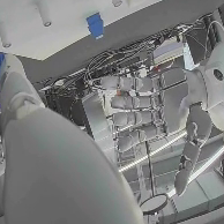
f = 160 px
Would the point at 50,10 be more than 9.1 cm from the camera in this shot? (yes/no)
yes
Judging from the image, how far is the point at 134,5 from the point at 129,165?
about 486.7 cm
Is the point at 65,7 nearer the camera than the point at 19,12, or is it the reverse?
the point at 19,12
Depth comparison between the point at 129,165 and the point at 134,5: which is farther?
the point at 129,165
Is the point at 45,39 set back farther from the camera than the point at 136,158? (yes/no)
no
